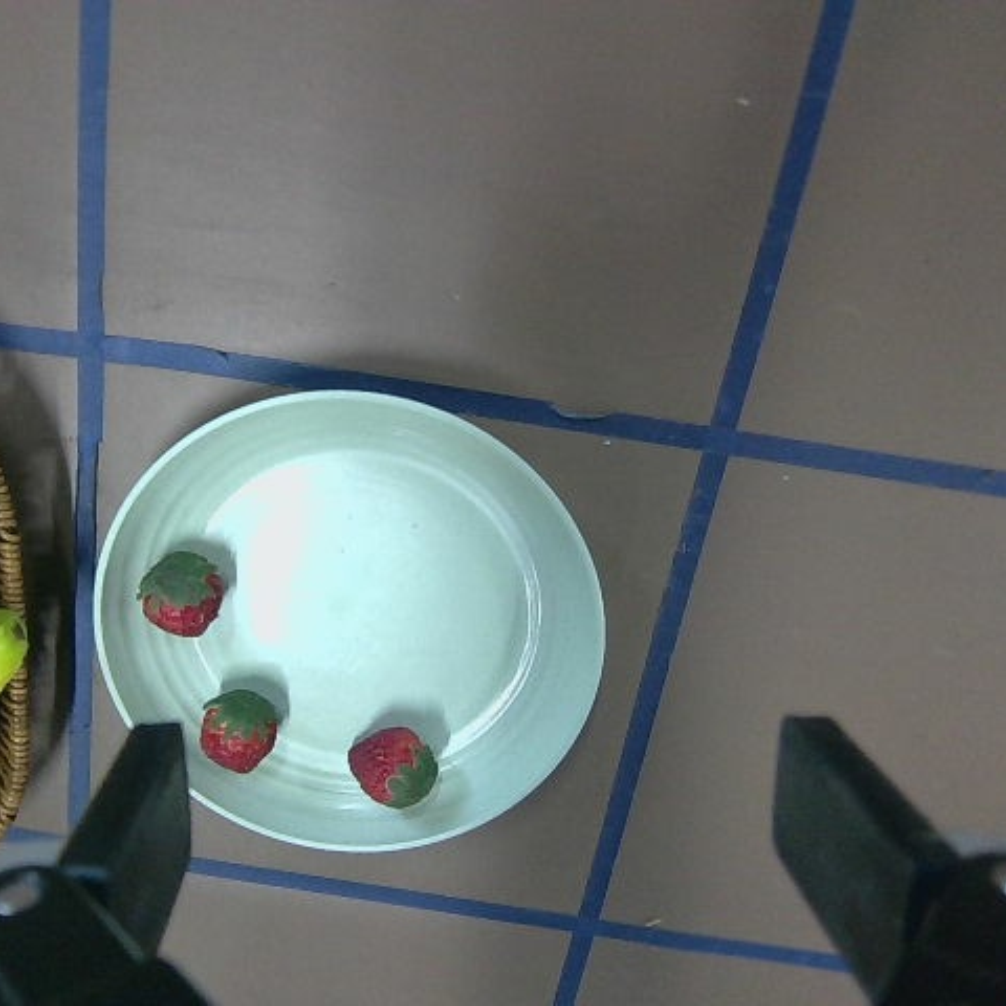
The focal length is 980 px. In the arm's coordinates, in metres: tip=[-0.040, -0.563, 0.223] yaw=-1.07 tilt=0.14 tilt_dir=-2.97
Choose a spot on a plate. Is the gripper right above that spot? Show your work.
Plate: pixel (407, 571)
Going straight down, the gripper lands at: (477, 427)
Offset right in the image: about -0.027 m
Offset up in the image: about -0.063 m
Image right, in the arm's axes = (cos(yaw), sin(yaw)) = (cos(-1.07), sin(-1.07)) = (0.480, -0.877)
Image up, in the arm's axes = (-sin(yaw), cos(yaw)) = (0.877, 0.480)
Move = offset right * image right + offset up * image up = -0.027 * (0.480, -0.877) + (-0.063) * (0.877, 0.480) = (-0.068, -0.007) m
Goal = tip + move = (-0.040, -0.563) + (-0.068, -0.007) = (-0.108, -0.570) m
Distance to move = sqrt((-0.068)^2 + (-0.007)^2) = 0.068 m
Lined up (within 0.02 m)? 0.068 >= 0.02, so no
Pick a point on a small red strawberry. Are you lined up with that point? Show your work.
Small red strawberry: pixel (179, 596)
Going straight down, the gripper lands at: (477, 427)
Offset right in the image: about -0.111 m
Offset up in the image: about -0.063 m
Image right, in the arm's axes = (cos(yaw), sin(yaw)) = (cos(-1.07), sin(-1.07)) = (0.480, -0.877)
Image up, in the arm's axes = (-sin(yaw), cos(yaw)) = (0.877, 0.480)
Move = offset right * image right + offset up * image up = -0.111 * (0.480, -0.877) + (-0.063) * (0.877, 0.480) = (-0.109, 0.067) m
Goal = tip + move = (-0.040, -0.563) + (-0.109, 0.067) = (-0.149, -0.496) m
Distance to move = sqrt((-0.109)^2 + 0.067^2) = 0.128 m
Lined up (within 0.02 m)? 0.128 >= 0.02, so no
